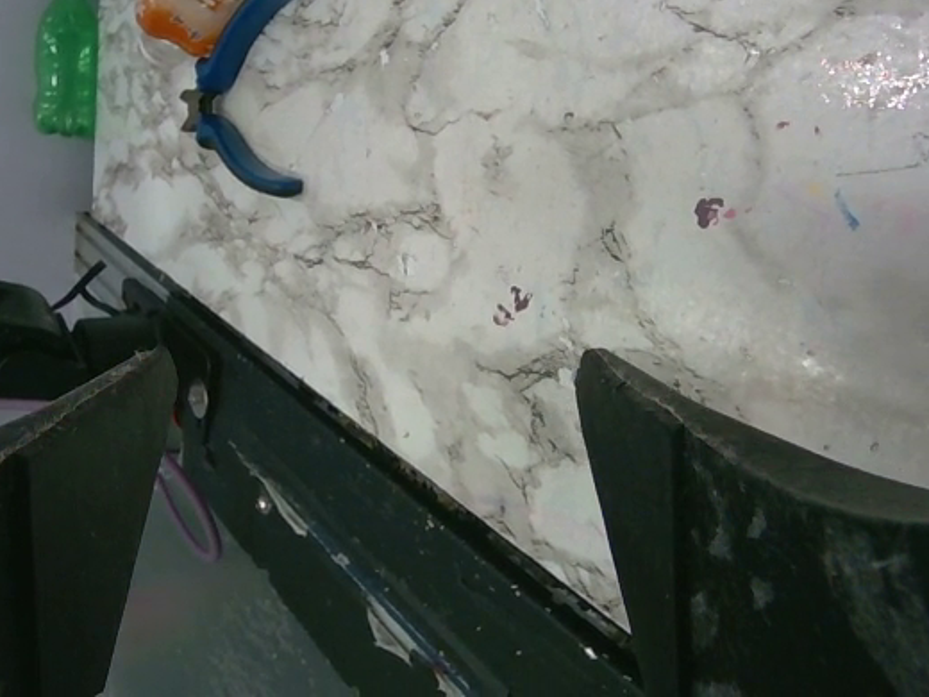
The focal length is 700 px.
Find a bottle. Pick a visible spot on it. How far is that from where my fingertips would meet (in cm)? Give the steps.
Where the fingertips would meet: pixel (372, 365), depth: about 14.9 cm
Bottle: pixel (66, 31), depth: about 67.4 cm
Ahead = object depth - fingertip depth = 67.4 - 14.9 = 52.5 cm
Right of the fingertips: about -31.8 cm
Down from the fingertips: about -25.4 cm
Distance = sqrt(ahead^2 + right^2 + down^2) = sqrt(52.5^2 + (-31.8)^2 + (-25.4)^2) = 66.4 cm
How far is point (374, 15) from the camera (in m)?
0.323
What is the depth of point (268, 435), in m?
0.429
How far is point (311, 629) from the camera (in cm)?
39.3
